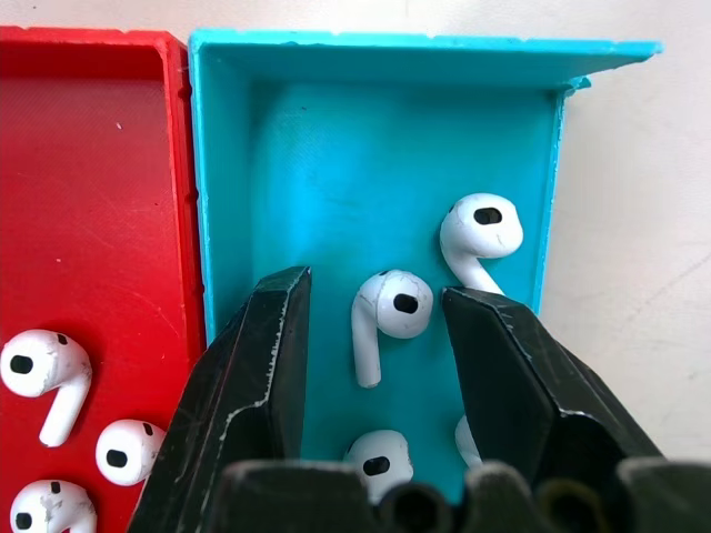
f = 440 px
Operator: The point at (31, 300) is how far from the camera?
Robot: 11cm
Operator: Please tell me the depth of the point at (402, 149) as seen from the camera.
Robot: 10cm
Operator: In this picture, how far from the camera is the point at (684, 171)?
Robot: 10cm
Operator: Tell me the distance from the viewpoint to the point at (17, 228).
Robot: 11cm
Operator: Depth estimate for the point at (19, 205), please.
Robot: 10cm
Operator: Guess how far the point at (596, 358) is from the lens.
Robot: 12cm
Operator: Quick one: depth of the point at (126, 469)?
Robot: 11cm
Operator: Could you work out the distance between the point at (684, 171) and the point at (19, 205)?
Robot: 16cm
